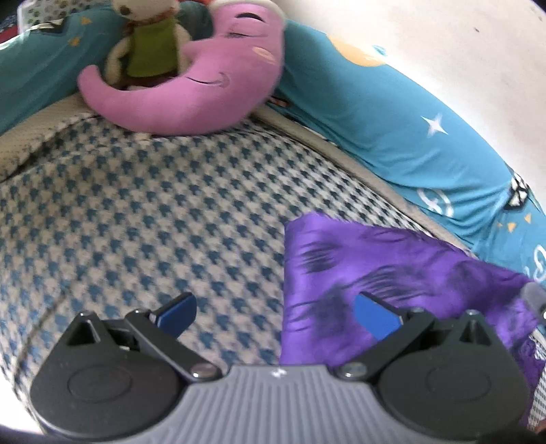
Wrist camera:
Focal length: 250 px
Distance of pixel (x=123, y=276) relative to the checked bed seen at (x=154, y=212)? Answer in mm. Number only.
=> 77
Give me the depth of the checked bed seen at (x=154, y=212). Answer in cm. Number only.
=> 24.2
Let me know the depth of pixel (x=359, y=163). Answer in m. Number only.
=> 0.393
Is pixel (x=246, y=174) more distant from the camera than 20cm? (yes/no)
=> yes
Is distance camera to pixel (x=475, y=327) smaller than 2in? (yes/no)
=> no
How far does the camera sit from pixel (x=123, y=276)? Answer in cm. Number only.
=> 19.5
